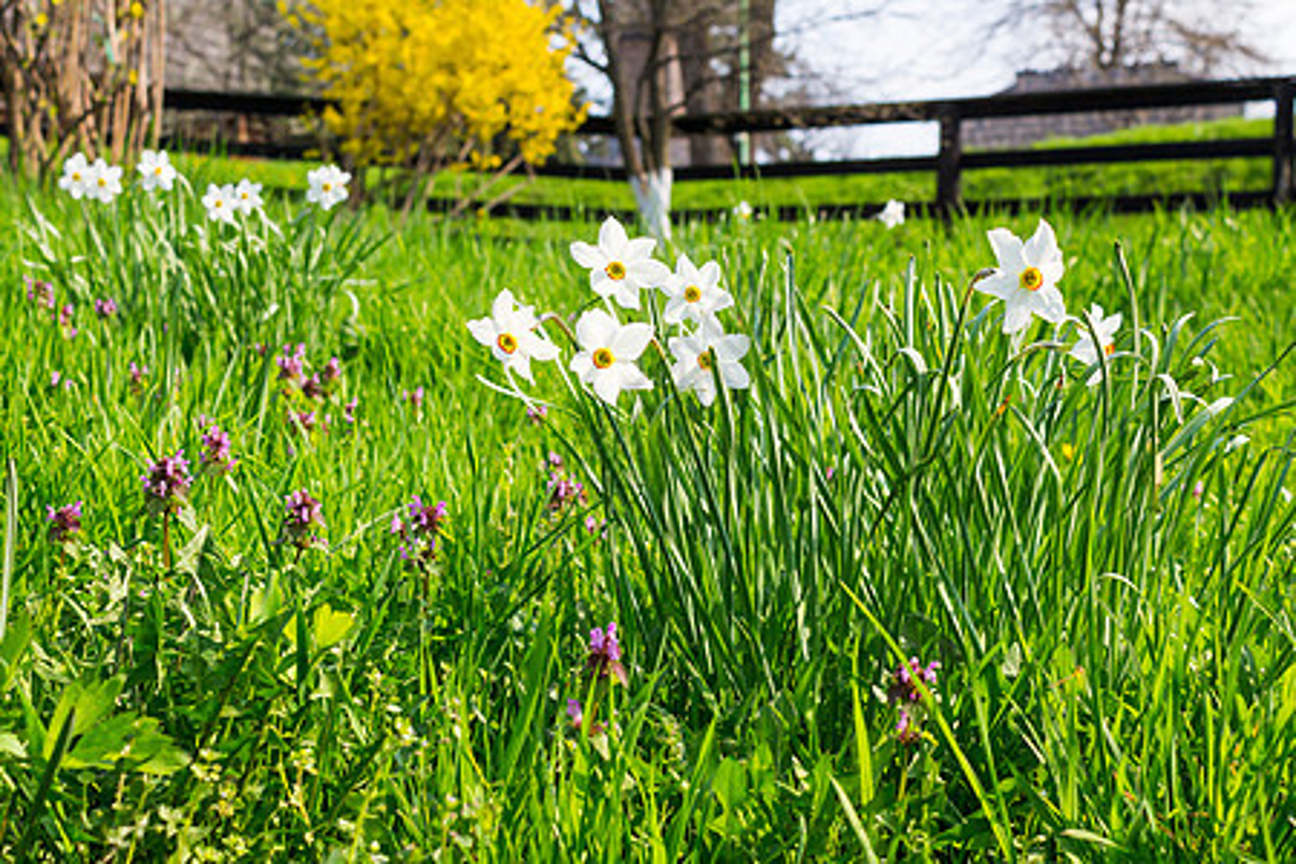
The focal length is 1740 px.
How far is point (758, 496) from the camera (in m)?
1.10
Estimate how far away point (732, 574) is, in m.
1.09
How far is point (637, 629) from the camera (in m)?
1.12
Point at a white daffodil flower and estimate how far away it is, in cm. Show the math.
Location: (1026, 277)
Edges: (1026, 326), (1041, 220)
Apparent size = √((1041 − 1026)² + (326 − 220)²) = 107 px
Real size ≈ 6.5 cm
Depth = focal length × real size ÷ apparent size = 1740 × 6.5 ÷ 107 = 105.7 cm
